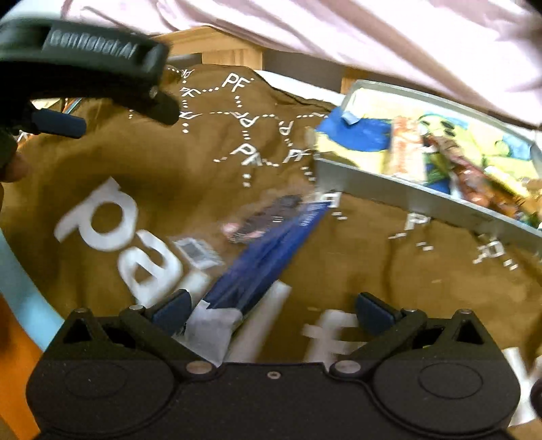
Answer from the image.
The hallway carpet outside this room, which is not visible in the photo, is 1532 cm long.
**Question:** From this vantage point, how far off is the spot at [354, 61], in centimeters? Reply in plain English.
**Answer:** The spot at [354, 61] appears at a camera distance of 32.0 cm.

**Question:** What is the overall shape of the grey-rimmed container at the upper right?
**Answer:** Roughly rectangular

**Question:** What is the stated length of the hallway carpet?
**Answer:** The hallway carpet is stated to be 1532 cm long.

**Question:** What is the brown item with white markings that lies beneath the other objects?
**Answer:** It is a piece of patterned cloth.

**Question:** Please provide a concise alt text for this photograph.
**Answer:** Black gripper parts are seen above a brown patterned cloth, with a grey-rimmed container of colourful items at the upper right.

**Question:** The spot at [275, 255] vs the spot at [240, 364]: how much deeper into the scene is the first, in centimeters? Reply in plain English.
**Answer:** The camera's distance to the spot at [275, 255] is greater than its distance to the spot at [240, 364] by 12.1 cm.

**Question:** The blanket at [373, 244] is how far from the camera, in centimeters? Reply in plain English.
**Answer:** The camera sees the blanket at [373, 244] at a depth of 19.5 cm.

